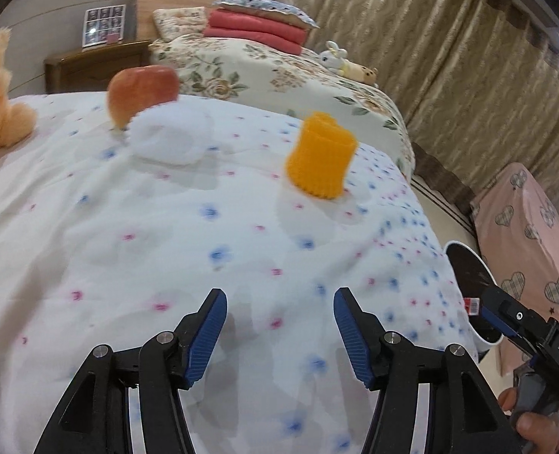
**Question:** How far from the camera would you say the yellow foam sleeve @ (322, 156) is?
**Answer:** 20.3cm

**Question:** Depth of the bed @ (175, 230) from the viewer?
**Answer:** 15.7cm

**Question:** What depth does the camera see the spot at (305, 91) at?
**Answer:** 81.4cm

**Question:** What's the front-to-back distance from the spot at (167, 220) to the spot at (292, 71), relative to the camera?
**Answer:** 65.7cm

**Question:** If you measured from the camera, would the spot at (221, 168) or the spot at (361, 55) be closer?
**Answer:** The spot at (221, 168)

